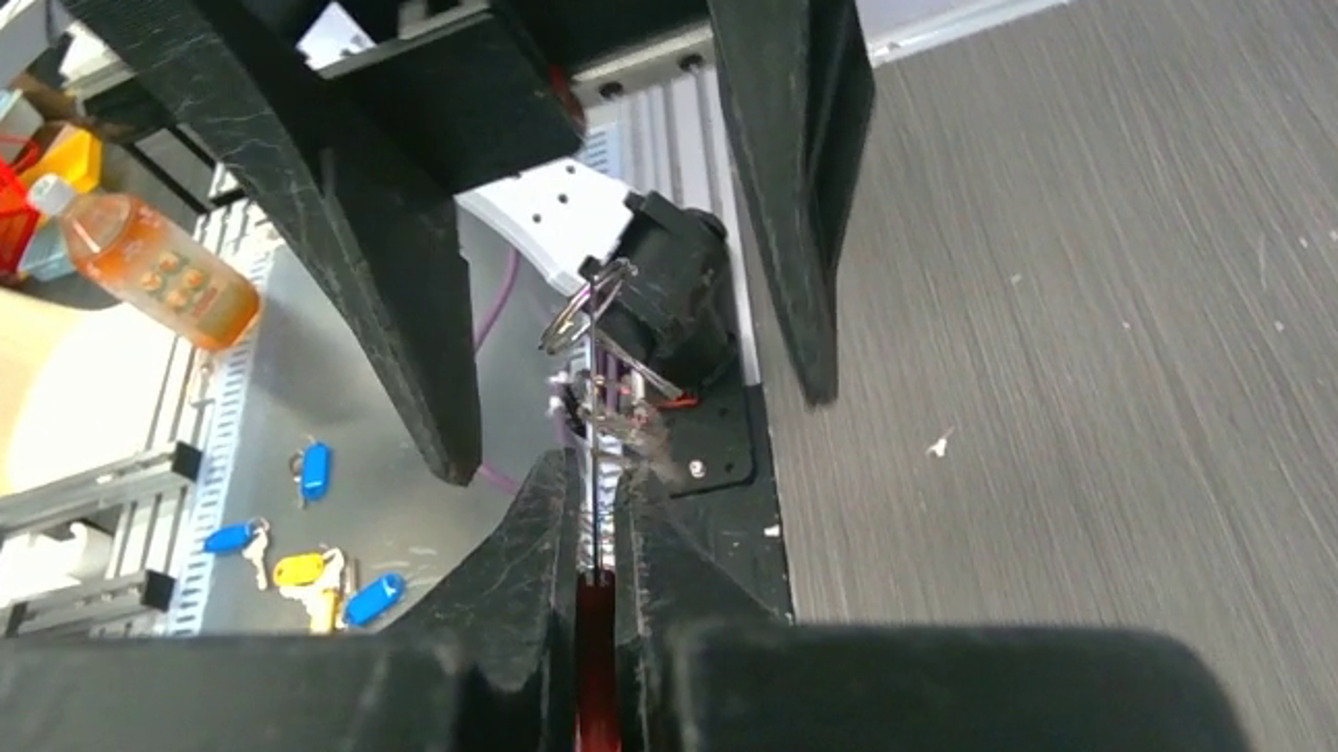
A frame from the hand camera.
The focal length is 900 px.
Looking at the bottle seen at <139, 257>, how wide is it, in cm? Maybe 7.7 cm.
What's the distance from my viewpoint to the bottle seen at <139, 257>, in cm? 73.4 cm from the camera.
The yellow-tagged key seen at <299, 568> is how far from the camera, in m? I'd say 0.672 m.
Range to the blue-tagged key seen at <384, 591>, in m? Its depth is about 0.630 m.
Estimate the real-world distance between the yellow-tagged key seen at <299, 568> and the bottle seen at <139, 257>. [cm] They're about 29.3 cm apart.
